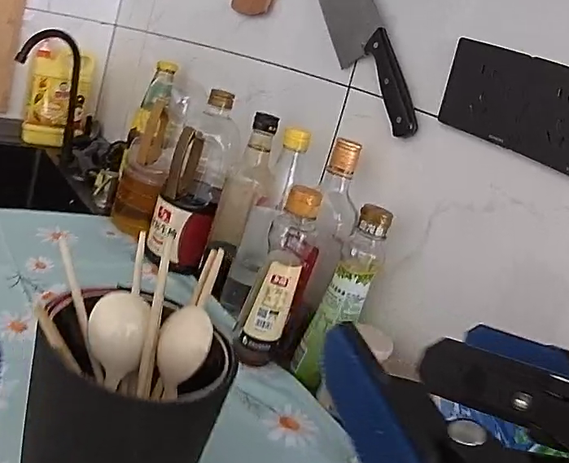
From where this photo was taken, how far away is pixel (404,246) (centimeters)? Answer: 52.8 centimeters.
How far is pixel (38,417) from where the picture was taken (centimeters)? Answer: 21.9 centimeters.
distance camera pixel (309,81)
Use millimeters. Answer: 634 millimeters.
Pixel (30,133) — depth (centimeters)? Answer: 104.4 centimeters.
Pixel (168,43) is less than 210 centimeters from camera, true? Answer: Yes.
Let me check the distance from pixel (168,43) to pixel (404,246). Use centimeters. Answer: 64.2 centimeters.
